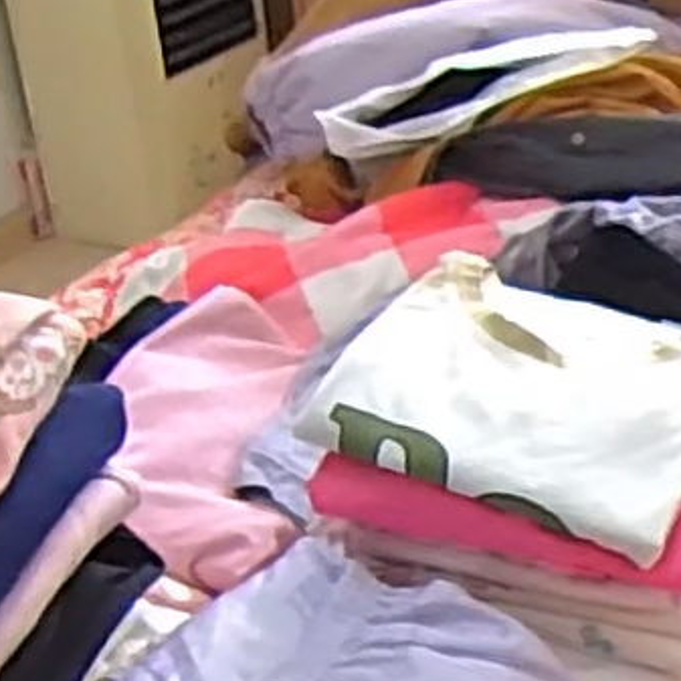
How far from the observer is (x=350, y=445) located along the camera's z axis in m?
0.72

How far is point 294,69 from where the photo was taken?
1548 mm

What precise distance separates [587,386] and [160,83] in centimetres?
196.1

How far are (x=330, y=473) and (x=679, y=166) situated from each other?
83.9cm

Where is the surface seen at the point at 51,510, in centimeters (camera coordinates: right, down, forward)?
(-15.7, 9.3, 75.1)

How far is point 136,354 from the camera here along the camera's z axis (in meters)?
1.18

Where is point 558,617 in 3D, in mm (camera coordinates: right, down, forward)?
(114, 144, 707)

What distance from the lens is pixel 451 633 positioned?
0.68m

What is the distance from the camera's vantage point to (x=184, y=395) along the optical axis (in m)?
1.16

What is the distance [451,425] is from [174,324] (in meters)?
0.57

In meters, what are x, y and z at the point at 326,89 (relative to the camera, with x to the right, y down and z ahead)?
(-0.015, -0.282, 1.553)

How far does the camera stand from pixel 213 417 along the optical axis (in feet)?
3.80

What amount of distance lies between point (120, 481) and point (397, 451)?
0.643 feet

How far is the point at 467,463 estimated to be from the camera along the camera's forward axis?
67.9 centimetres

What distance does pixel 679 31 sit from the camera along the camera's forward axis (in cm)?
156.0

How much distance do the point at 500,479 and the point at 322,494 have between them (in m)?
0.11

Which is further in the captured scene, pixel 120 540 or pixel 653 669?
pixel 120 540

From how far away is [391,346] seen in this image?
76.5cm

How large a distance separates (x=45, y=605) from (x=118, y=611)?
7.3 centimetres
